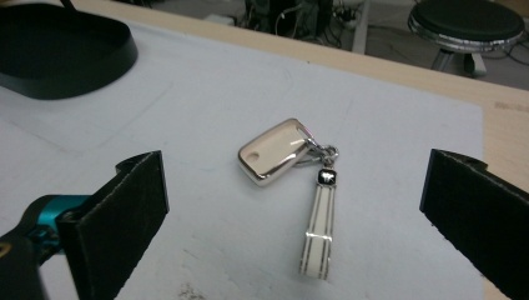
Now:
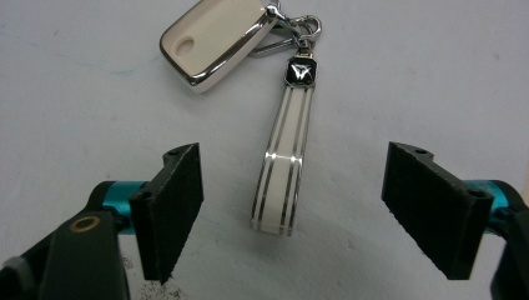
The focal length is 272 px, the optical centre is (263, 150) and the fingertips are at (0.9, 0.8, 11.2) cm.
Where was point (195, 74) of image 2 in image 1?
[260, 173]
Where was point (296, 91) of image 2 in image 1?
[324, 189]
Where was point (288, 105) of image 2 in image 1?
[320, 197]
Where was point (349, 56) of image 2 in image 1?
[357, 171]
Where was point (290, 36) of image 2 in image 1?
[319, 156]
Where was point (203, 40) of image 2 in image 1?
[265, 154]
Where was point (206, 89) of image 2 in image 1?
[265, 184]
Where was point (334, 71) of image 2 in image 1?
[347, 179]
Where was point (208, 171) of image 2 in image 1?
[265, 238]
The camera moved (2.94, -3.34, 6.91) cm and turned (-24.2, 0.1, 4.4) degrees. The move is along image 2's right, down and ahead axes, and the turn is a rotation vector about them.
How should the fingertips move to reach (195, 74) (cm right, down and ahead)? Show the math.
In image 1: (260, 173)
Lens distortion: small
Without the rotation = (260, 173) rotated by (24.2, -0.1, -4.4) degrees = (257, 55)
Shift in x = 257 - 195 = 62 px
Pixels from centre = 257 - 263 = -6 px
Depth = (focal length * move right - pixels from centre * move ahead) / shift = (272 * 2.94 - (-6) * 6.91) / 62 = (799.68 - (-41.46)) / 62 = 841.14 / 62 = 13.6 cm
Right of the camera = (x - centre x) * depth / focal length = (195 - 263) * 13.6 / 272 = -3.4 cm
Down from the camera = (y - centre y) * depth / focal length = (74 - 150) * 13.6 / 272 = -3.8 cm
Offset = (right, down, depth) - fingertips = (-3.4, -3.8, 13.6) - (0.9, 0.8, 11.2) = (-4.3, -4.6, 2.4) cm
Between the fingers? no
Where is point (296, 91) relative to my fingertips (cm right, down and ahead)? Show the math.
In image 1: (324, 189)
Lens distortion: small
Without the rotation = (324, 189) rotated by (24.2, -0.1, -4.4) degrees = (324, 67)
Shift in x = 324 - 296 = 28 px
Pixels from centre = 324 - 263 = 61 px
Depth = (focal length * move right - pixels from centre * move ahead) / shift = (272 * 2.94 - 61 * 6.91) / 28 = (799.68 - 421.51) / 28 = 378.17 / 28 = 13.5 cm
Right of the camera = (x - centre x) * depth / focal length = (296 - 263) * 13.5 / 272 = 1.6 cm
Down from the camera = (y - centre y) * depth / focal length = (91 - 150) * 13.5 / 272 = -2.9 cm
Offset = (right, down, depth) - fingertips = (1.6, -2.9, 13.5) - (0.9, 0.8, 11.2) = (0.7, -3.7, 2.3) cm
Between the fingers? no
